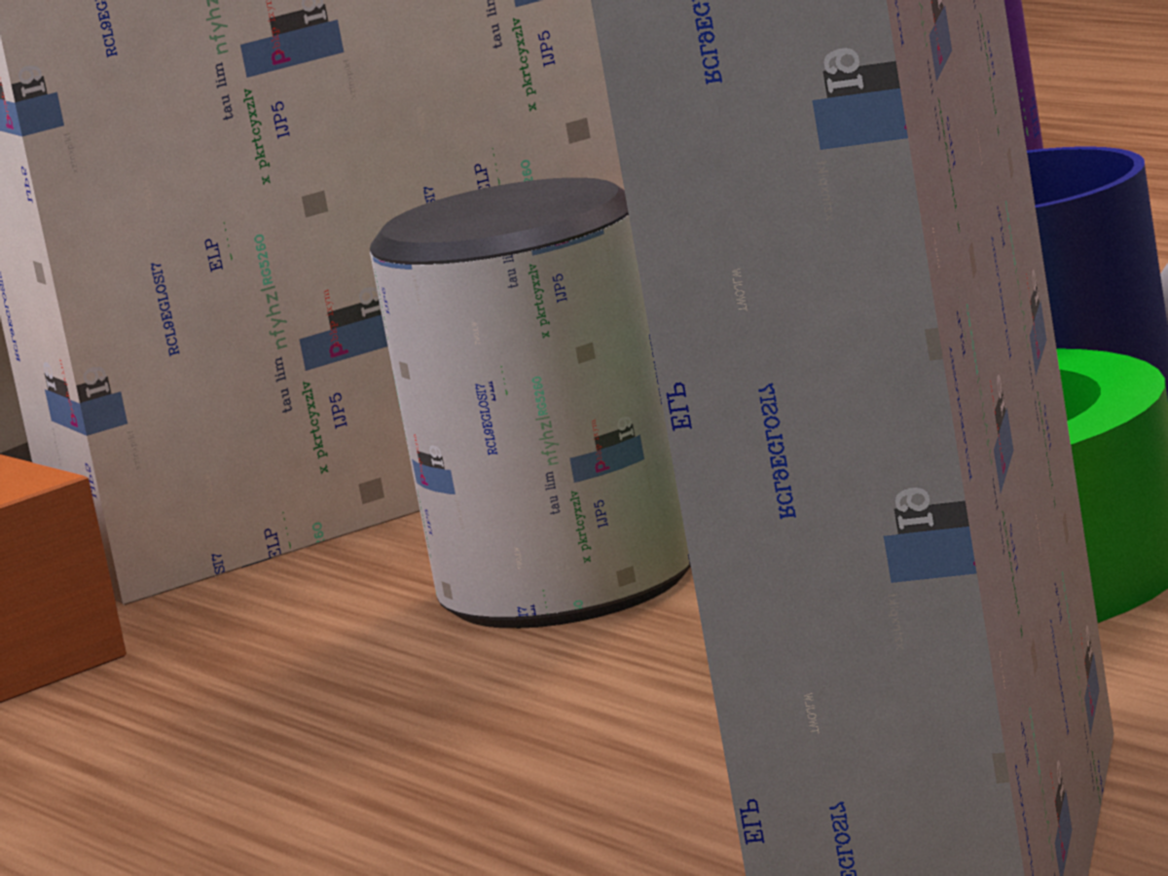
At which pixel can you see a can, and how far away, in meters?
(530, 402), 1.102 meters

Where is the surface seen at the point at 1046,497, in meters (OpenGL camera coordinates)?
(0.100, -0.013, -0.891)

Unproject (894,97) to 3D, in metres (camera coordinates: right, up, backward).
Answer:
(0.057, 0.062, -0.748)

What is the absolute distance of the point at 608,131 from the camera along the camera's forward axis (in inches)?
49.80

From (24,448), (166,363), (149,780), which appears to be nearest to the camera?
(149,780)

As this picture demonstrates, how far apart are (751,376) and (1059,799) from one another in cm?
13.8

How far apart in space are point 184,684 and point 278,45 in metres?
0.200

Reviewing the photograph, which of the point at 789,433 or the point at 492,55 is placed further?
the point at 492,55

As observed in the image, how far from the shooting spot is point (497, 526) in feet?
3.655

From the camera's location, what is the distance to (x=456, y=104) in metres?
1.239

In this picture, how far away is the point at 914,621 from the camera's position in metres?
0.777

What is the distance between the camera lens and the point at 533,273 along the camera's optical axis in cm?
109.3

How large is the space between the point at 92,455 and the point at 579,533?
6.66 inches

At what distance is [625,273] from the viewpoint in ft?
3.643

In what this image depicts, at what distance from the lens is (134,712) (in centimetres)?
111.4

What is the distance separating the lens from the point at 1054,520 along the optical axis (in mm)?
900

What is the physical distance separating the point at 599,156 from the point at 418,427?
0.173 meters

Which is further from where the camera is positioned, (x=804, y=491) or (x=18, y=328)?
(x=18, y=328)
